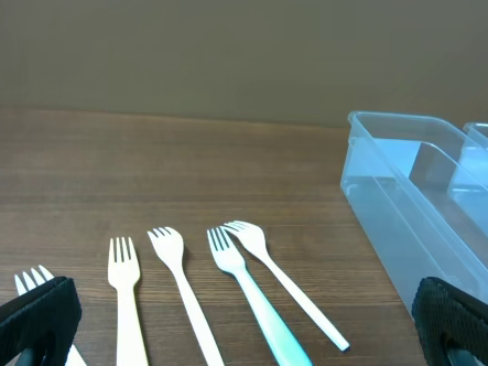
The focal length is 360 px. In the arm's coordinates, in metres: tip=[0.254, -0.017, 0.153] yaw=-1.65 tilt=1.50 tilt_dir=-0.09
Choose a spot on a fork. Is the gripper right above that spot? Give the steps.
Fork: pixel (279, 337)
Going straight down, the gripper lands: below the image
Offset right in the image ≈ 0.042 m
Offset up in the image ≈ 0.103 m
Image right, in the arm's axes = (cos(yaw), sin(yaw)) = (cos(-1.65), sin(-1.65)) = (-0.079, -0.997)
Image up, in the arm's axes = (-sin(yaw), cos(yaw)) = (0.997, -0.079)
Move = offset right × image right + offset up × image up = 0.042 × (-0.079, -0.997) + 0.103 × (0.997, -0.079) = (0.099, -0.050) m
Goal = tip + move = (0.254, -0.017) + (0.099, -0.050) = (0.353, -0.067) m
Length of the move = √(0.099² + (-0.050)²) = 0.111 m
Lined up (within 0.02 m)? 0.111 ≥ 0.02, so no
